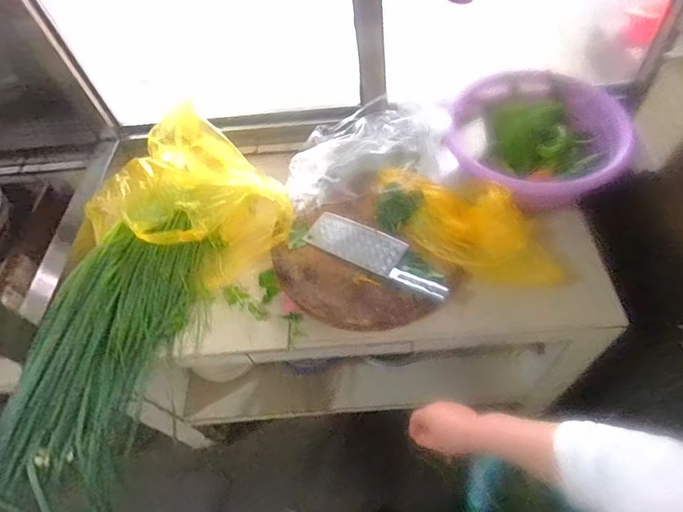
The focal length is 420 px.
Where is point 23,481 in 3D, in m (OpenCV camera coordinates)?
(-0.478, 0.341, 0.686)

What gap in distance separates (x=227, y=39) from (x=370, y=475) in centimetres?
127.0

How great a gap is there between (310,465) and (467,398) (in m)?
0.547

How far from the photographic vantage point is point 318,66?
3.326ft

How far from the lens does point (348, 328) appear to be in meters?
0.746

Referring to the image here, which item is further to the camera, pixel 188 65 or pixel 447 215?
pixel 188 65

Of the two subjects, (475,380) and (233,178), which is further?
(475,380)

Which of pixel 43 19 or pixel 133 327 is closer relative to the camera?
pixel 133 327

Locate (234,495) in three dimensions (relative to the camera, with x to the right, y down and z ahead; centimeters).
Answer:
(-30.8, 69.8, 127.2)

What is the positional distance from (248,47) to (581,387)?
109.6 cm

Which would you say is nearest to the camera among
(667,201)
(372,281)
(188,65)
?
(372,281)

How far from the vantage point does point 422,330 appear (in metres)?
0.759

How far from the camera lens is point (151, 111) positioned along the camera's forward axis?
1082mm

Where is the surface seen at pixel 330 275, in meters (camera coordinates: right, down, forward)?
(-0.019, 0.037, 0.798)

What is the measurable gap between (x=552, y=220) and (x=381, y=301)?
14.72 inches

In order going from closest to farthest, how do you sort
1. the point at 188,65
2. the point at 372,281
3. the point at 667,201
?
the point at 372,281 < the point at 667,201 < the point at 188,65

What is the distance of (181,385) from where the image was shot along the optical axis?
117.2 centimetres

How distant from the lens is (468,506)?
3.239 feet

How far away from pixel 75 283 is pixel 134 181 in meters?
0.231

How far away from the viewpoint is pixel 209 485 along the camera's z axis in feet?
4.181

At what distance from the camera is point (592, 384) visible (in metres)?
0.884

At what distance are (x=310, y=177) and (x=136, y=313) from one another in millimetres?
416

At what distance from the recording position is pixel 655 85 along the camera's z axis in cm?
76.7
